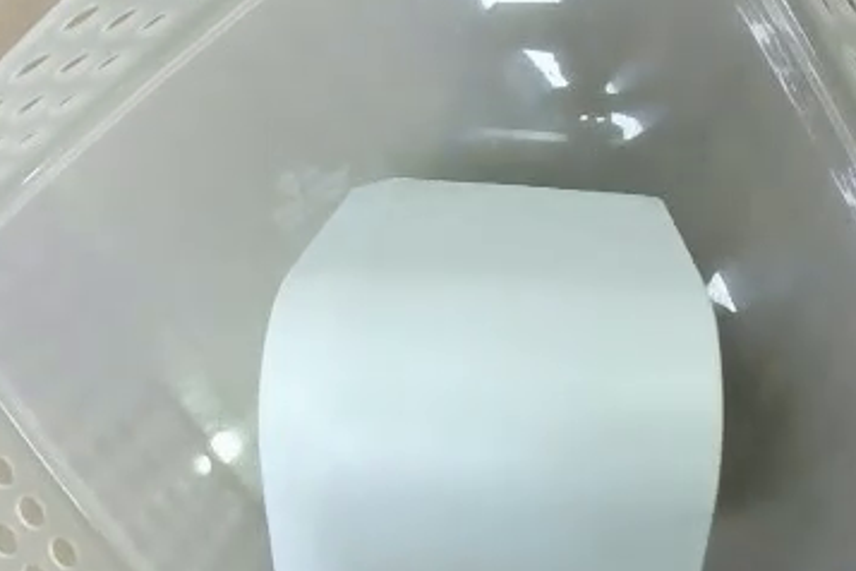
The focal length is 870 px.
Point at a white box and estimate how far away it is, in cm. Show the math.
Location: (492, 411)
Edge pixels: (264, 506), (713, 506)
Apparent span = 713 - 264 = 449 px
True span: about 4.2 cm
Distance from the camera = focal length * true span / apparent span = 870 * 4.2 / 449 = 8.1 cm
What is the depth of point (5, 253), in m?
0.186
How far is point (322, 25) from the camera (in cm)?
15.4
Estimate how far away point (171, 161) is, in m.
0.170
